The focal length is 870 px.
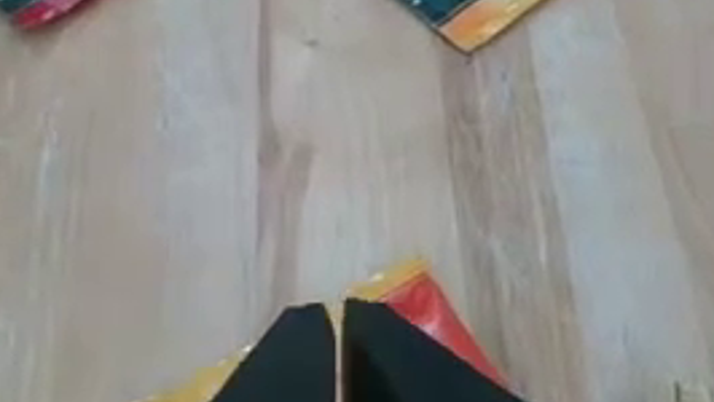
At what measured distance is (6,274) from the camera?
0.209 meters

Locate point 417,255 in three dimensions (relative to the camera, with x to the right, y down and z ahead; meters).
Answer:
(0.013, 0.012, 0.201)

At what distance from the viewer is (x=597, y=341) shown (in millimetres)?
189

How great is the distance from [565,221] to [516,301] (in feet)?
0.075

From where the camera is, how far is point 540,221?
20.4 centimetres

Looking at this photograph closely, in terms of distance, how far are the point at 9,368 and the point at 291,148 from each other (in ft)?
0.284

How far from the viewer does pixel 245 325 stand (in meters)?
0.197

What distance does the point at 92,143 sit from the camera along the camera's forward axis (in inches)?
8.94

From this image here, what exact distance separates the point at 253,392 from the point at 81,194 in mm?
155

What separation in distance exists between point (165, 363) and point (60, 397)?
0.083 ft

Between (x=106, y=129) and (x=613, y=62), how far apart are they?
0.432ft

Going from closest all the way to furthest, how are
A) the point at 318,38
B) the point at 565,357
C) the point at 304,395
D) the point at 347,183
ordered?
the point at 304,395 → the point at 565,357 → the point at 347,183 → the point at 318,38

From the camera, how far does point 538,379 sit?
18.6 cm

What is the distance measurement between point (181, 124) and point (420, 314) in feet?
0.273

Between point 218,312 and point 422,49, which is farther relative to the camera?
point 422,49

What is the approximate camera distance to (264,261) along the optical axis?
205mm

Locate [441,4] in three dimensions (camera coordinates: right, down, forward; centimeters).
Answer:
(2.2, -5.3, 23.6)

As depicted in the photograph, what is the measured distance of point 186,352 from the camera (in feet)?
0.640

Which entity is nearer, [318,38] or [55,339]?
[55,339]

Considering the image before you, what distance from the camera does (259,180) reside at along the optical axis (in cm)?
21.6

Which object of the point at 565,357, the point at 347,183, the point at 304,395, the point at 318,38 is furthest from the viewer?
the point at 318,38

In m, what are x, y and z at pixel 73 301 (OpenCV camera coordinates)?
(-0.068, 0.024, 0.204)

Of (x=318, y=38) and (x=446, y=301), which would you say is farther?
(x=318, y=38)
